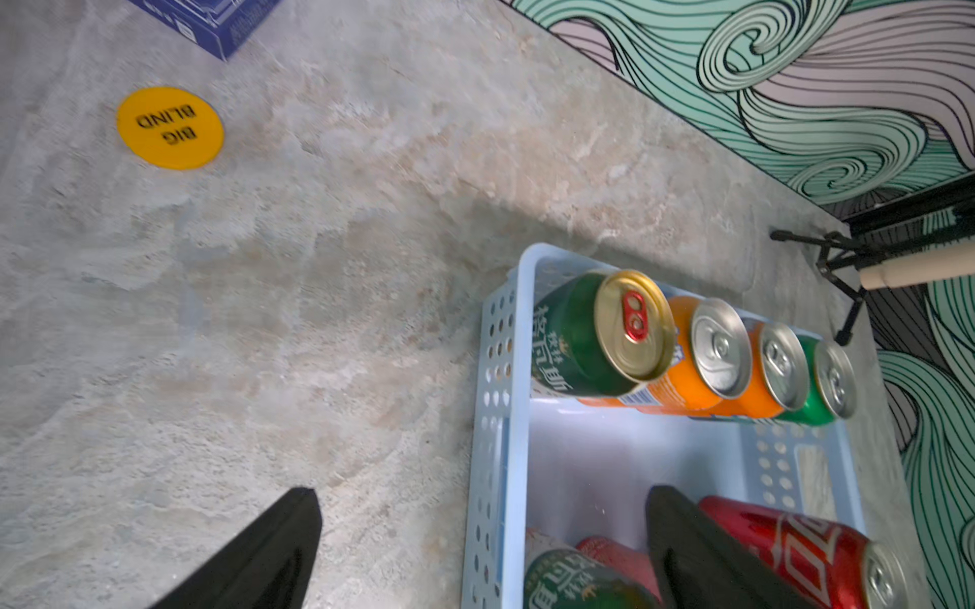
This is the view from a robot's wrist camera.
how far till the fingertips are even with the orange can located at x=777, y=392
About 0.110 m

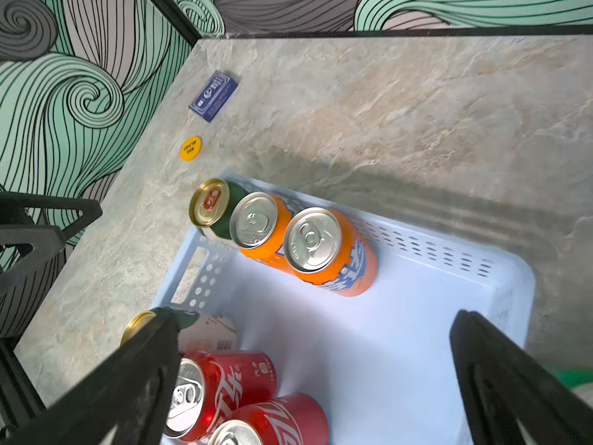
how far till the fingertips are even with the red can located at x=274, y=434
About 0.065 m

